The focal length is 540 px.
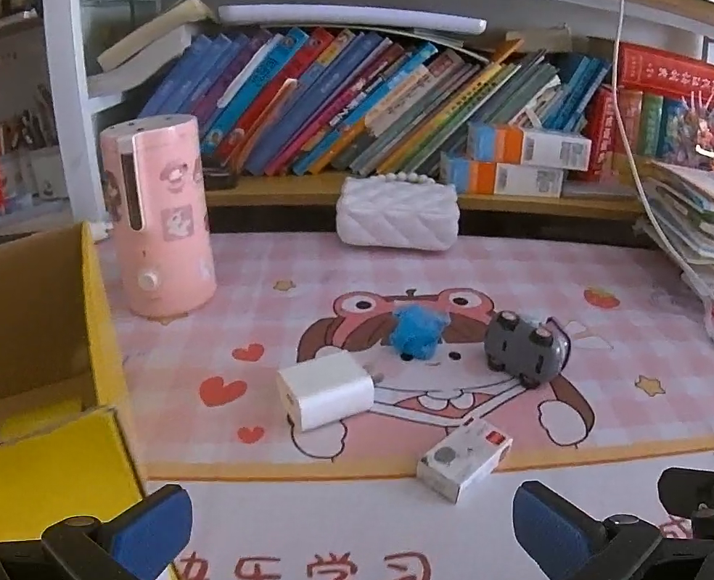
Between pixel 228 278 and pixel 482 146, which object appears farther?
pixel 482 146

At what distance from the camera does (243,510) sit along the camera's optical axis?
269mm

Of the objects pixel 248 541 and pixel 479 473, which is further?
pixel 479 473

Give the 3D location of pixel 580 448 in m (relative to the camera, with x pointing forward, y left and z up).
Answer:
(0.313, -0.143, -0.097)

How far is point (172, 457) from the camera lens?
0.989ft

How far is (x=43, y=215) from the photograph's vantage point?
0.70 metres

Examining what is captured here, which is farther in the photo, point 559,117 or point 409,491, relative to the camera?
point 559,117

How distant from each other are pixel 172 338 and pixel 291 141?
334mm

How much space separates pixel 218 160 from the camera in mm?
657

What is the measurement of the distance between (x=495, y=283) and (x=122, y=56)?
1.640ft

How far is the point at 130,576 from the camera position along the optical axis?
0.07 metres

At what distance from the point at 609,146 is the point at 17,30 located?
0.91m

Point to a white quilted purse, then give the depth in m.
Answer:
[397,214], 0.536 m

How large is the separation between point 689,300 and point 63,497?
1.875 ft

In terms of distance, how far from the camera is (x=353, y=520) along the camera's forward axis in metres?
0.27

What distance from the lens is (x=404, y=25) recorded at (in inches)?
22.93

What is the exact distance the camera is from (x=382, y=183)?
22.70 inches

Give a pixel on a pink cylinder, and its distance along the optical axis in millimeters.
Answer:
[156,218], 404 millimeters

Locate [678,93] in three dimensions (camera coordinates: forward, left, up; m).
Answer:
(0.628, -0.444, 0.289)
